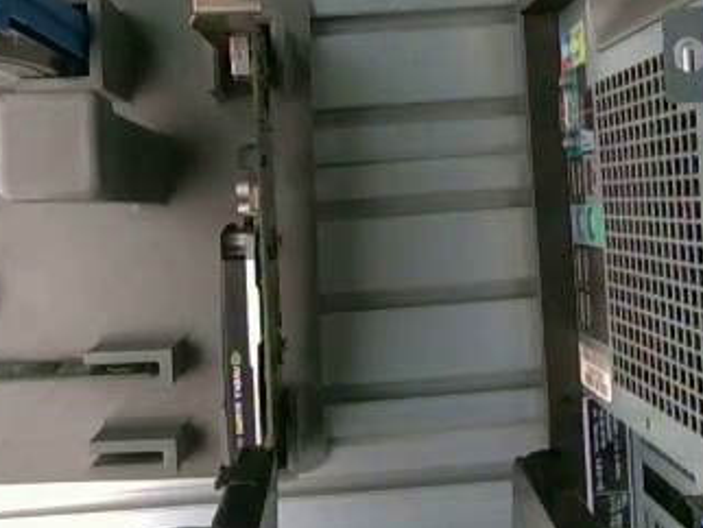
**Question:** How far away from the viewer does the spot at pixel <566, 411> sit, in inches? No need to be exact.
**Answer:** 14 in

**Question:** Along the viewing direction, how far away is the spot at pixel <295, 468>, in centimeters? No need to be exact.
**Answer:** 34 cm

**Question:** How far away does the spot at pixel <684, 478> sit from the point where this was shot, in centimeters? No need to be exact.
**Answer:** 26 cm

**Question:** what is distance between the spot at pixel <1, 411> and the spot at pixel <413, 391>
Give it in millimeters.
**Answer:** 177 mm

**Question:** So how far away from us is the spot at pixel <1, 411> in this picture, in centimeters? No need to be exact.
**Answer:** 37 cm

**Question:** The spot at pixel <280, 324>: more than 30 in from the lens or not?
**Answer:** No

